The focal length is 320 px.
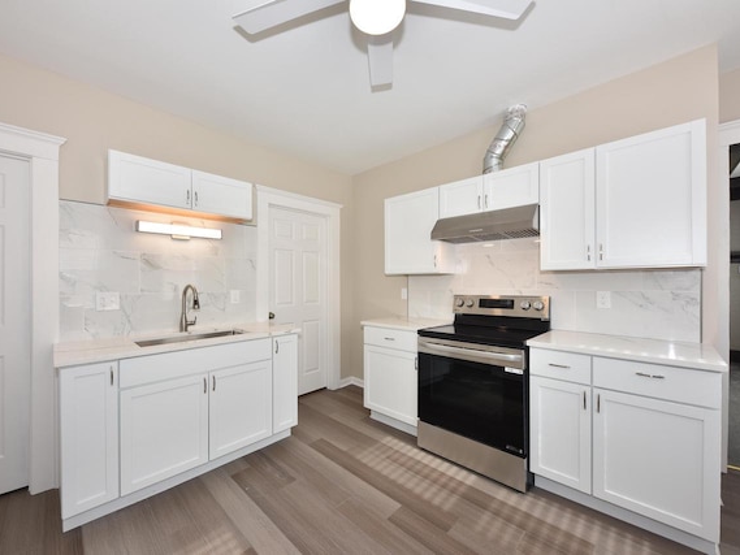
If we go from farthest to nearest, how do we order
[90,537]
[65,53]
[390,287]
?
[390,287], [65,53], [90,537]

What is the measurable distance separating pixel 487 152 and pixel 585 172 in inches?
31.7

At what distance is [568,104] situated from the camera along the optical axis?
2475 mm

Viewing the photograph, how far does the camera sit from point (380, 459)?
7.94ft

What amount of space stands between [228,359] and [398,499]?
1.46 meters

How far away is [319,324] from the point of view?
12.7 ft

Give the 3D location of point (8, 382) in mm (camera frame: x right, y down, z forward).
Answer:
(-2271, 662, 1932)

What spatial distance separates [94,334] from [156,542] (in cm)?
141

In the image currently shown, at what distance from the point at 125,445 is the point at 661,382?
2.91 m

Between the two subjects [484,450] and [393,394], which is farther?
[393,394]

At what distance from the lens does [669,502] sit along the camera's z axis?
5.35 ft

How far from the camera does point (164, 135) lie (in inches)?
101

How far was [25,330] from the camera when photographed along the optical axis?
2.00 metres

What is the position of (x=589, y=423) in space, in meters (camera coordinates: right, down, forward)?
(1.24, 0.82, 1.85)

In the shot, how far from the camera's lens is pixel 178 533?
1.67 m

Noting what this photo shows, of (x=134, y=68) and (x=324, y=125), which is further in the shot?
(x=324, y=125)

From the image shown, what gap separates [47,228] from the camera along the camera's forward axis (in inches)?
79.4

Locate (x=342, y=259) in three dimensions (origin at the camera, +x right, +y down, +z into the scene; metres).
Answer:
(-0.36, -0.23, 4.06)

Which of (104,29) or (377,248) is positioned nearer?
(104,29)

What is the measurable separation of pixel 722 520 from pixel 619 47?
2.75m

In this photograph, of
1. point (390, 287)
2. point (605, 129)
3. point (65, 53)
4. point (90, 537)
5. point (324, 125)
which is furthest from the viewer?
point (390, 287)

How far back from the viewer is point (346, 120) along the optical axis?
109 inches

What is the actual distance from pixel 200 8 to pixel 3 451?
2860 millimetres
